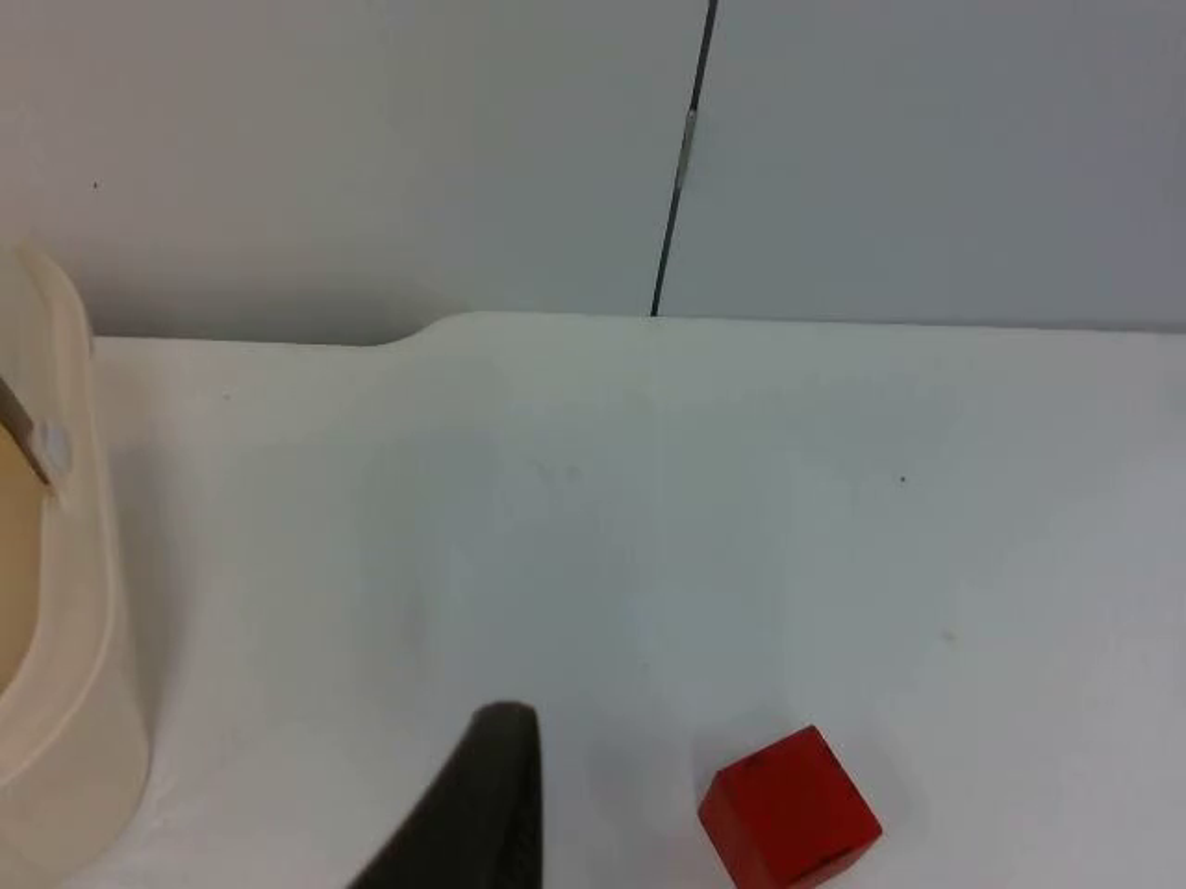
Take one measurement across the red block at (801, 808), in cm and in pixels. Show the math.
Physical span ≈ 6.5 cm
Endpoints: (720, 855), (850, 781)
Span in pixels = √((850 − 720)² + (855 − 781)²) = 150 px
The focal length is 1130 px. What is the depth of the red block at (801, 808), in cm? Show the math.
Depth = focal length × physical span ÷ span in pixels = 1130 × 6.5 ÷ 150 = 49.0 cm
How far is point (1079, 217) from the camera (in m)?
0.626
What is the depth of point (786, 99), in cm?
55.2
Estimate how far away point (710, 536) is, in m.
0.587
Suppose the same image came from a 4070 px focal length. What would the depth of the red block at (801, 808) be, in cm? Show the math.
Depth = focal length × physical span ÷ span in pixels = 4070 × 6.5 ÷ 150 = 176.4 cm
